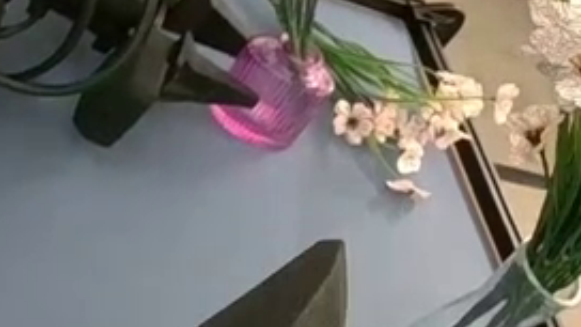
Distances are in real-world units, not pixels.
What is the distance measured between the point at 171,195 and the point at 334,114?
170 mm

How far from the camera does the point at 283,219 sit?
1.623 feet

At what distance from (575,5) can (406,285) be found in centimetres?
32.6

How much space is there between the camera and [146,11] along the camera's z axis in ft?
1.316

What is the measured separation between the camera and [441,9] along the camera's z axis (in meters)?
0.748

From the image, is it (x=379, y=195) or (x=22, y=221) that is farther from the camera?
(x=379, y=195)

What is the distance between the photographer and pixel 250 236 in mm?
472

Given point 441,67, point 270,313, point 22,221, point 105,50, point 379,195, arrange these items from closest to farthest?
point 270,313, point 22,221, point 105,50, point 379,195, point 441,67

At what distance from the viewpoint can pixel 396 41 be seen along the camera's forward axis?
0.714 meters

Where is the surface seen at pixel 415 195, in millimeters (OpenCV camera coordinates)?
(106, 27, 573)

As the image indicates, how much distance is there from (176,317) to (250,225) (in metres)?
0.090

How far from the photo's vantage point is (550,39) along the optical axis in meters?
0.246

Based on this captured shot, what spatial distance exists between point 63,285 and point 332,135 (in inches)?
9.93

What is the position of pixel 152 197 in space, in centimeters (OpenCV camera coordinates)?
(-8.2, 2.1, 45.5)

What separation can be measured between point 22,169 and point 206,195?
10.8 centimetres

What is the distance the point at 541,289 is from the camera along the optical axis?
1.147 ft

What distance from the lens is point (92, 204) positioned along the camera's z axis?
432 mm

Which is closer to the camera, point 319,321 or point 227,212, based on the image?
point 319,321

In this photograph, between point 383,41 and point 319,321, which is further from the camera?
point 383,41

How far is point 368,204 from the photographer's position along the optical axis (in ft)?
1.790

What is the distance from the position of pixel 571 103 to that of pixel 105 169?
307 millimetres

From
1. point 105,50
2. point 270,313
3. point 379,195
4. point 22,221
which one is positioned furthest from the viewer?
point 379,195

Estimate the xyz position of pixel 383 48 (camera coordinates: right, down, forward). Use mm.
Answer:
(96, -117, 696)
